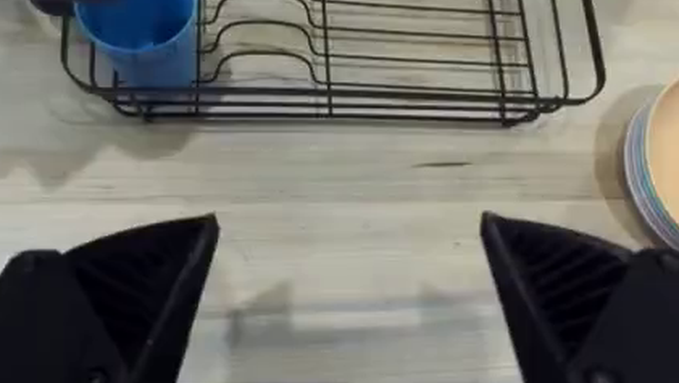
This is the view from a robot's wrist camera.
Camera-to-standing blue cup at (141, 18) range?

0.45 meters

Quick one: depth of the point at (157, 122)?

0.48 meters

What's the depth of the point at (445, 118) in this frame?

0.53 meters

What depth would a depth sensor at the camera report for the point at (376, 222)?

0.49 meters

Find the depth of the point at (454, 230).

0.50 meters

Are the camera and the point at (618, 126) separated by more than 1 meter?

no

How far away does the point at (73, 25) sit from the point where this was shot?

0.49 meters

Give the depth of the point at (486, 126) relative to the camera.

0.53 meters

